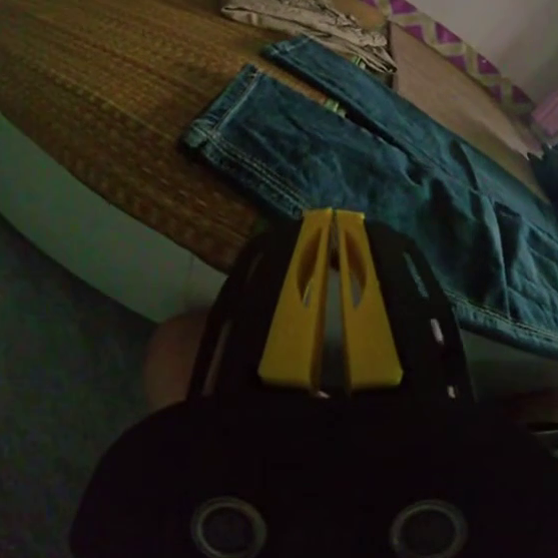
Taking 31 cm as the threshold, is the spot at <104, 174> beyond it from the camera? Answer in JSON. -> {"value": false}
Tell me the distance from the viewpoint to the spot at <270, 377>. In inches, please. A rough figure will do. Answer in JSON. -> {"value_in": 3}
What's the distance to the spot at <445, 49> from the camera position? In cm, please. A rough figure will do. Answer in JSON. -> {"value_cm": 141}
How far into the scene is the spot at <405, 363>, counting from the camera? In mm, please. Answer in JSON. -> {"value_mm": 66}
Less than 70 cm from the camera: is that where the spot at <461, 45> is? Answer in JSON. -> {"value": false}
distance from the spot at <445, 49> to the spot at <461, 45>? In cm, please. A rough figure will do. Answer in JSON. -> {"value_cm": 14}
